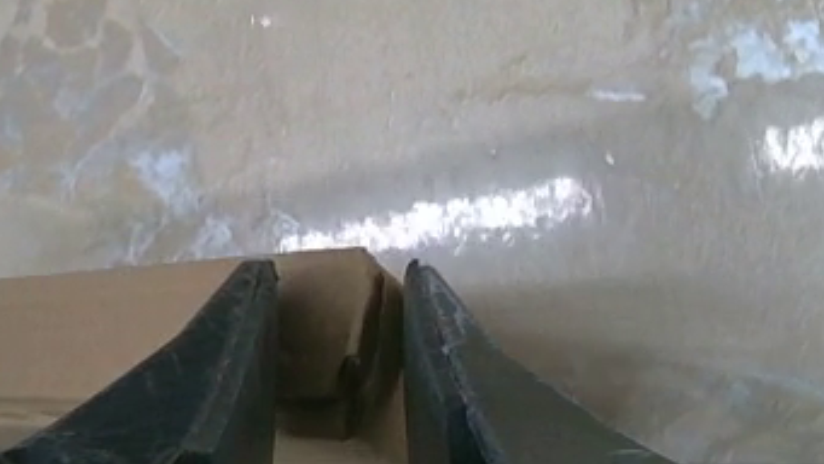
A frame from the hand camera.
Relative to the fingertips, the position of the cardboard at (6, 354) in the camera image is lower.
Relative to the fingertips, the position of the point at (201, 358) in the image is lower.
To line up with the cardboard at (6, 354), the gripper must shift left.
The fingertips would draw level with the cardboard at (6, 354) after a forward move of 0.8 cm.
